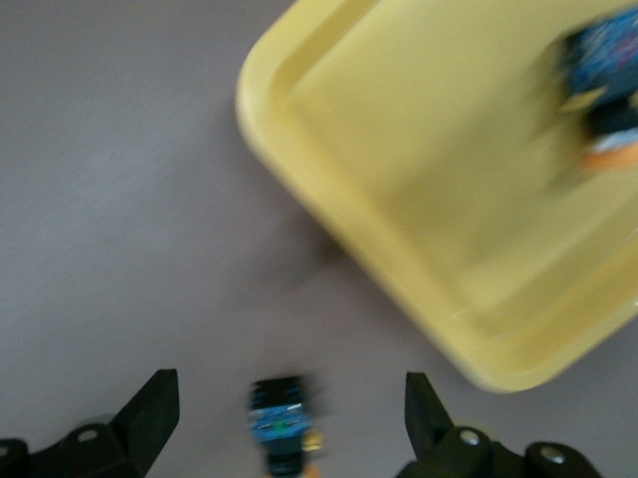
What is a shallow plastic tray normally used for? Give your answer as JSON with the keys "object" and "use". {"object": "shallow plastic tray", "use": "holding or carrying small items"}
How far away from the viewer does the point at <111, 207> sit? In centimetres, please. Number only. 22.1
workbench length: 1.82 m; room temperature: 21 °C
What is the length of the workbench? 1.82 m
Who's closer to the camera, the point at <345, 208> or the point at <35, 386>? point at <345, 208>
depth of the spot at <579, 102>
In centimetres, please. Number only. 20.5
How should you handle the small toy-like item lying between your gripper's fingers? Close your fingers gently around its body and lift it slowly so that no small parts come loose.
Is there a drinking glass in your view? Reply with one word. No
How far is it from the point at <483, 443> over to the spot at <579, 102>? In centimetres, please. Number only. 19.0
